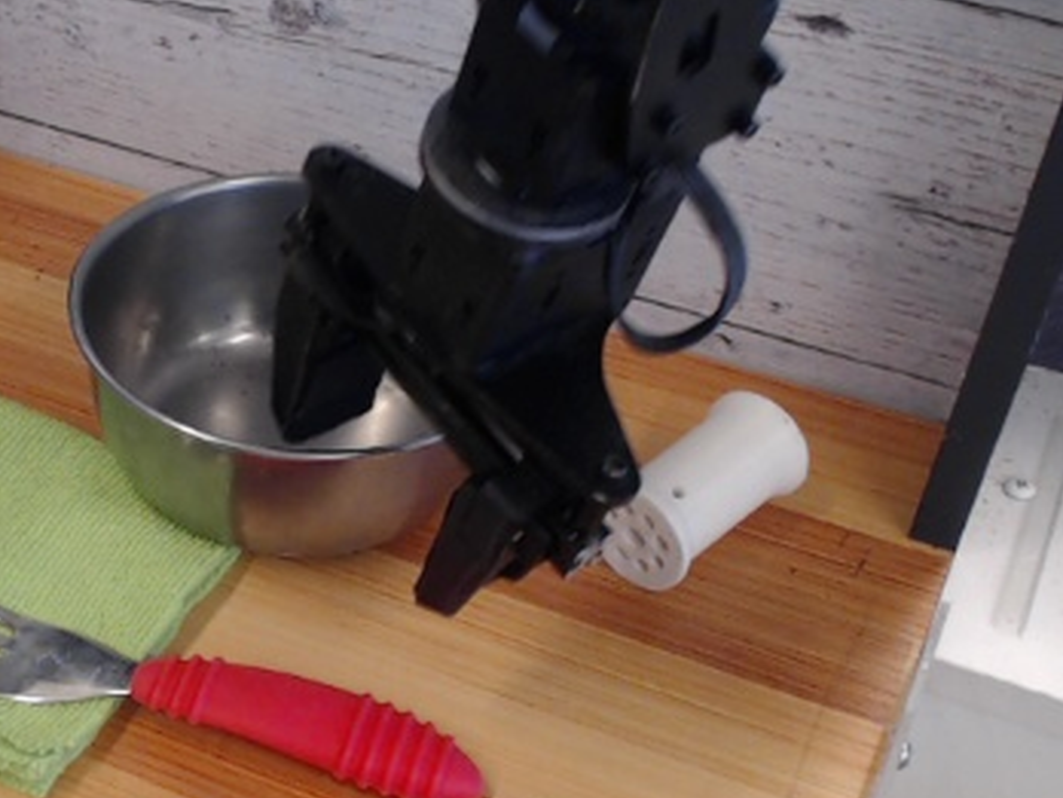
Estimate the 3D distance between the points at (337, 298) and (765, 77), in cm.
10.6
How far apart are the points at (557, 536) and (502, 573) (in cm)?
4.7
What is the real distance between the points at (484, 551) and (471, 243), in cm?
6.6
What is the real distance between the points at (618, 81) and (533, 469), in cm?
8.7
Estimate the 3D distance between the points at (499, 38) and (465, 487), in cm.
9.5
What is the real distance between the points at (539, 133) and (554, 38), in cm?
1.8
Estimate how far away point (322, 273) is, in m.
0.40
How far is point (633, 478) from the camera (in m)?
0.36
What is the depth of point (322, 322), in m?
0.40
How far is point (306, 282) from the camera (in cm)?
39.5
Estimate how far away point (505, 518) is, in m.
0.37
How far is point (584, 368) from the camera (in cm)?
37.2
